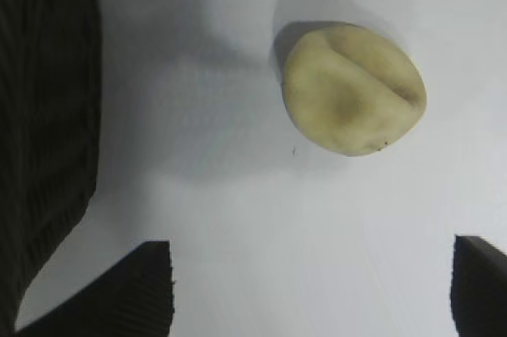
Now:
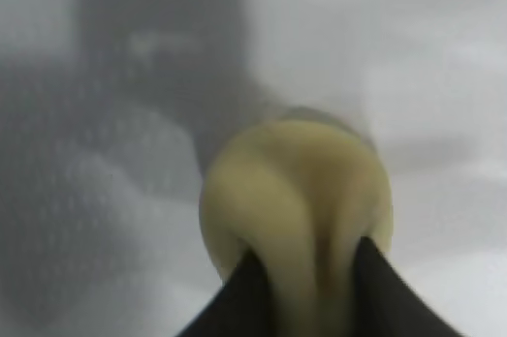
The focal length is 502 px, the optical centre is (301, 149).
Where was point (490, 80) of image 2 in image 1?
[476, 21]
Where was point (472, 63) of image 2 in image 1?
[467, 9]
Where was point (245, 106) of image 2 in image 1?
[324, 20]
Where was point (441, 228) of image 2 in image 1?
[436, 114]
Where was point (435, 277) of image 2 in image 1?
[428, 148]
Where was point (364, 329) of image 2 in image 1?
on the gripper
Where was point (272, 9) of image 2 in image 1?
out of view
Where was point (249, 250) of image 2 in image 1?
on the gripper
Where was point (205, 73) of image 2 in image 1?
out of view
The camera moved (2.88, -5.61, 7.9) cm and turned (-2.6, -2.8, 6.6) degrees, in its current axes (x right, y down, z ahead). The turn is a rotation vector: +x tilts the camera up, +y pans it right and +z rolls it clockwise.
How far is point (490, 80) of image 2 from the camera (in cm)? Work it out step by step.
Same point in image 1: (476, 21)
Lens distortion: small
Corrected for the turn = (476, 21) rotated by (2.6, 2.8, -6.6) degrees = (489, -28)
Disparity in y = -28 - 80 = -108 px
Pixels from centre = -28 - 149 = -177 px
Depth = (focal length · move down - pixels from centre · move ahead) / disparity = (502 · (-5.61) - (-177) · 7.9) / (-108) = (-2816.22 - (-1398.3)) / (-108) = -1417.92 / (-108) = 13.1 cm
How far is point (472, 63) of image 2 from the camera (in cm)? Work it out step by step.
Same point in image 1: (467, 9)
Lens distortion: small
Corrected for the turn = (467, 9) rotated by (2.6, 2.8, -6.6) degrees = (478, -39)
Disparity in y = -39 - 63 = -102 px
Pixels from centre = -39 - 149 = -188 px
Depth = (focal length · move down - pixels from centre · move ahead) / disparity = (502 · (-5.61) - (-188) · 7.9) / (-102) = (-2816.22 - (-1485.2)) / (-102) = -1331.02 / (-102) = 13.0 cm
